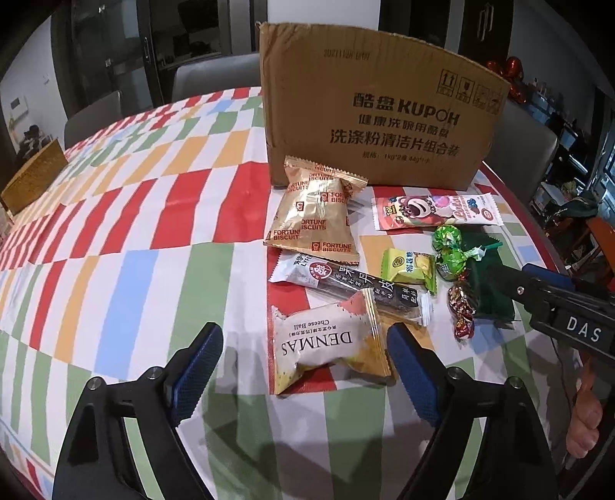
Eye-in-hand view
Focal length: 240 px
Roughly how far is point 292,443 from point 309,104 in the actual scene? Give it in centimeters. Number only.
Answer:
21.8
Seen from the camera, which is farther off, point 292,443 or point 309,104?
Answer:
point 309,104
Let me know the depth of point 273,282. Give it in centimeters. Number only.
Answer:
15.7
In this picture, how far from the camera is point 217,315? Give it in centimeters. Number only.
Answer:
14.1
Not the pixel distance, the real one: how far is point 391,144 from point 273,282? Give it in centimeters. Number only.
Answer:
15.3
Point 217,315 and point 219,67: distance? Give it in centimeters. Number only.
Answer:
77.0
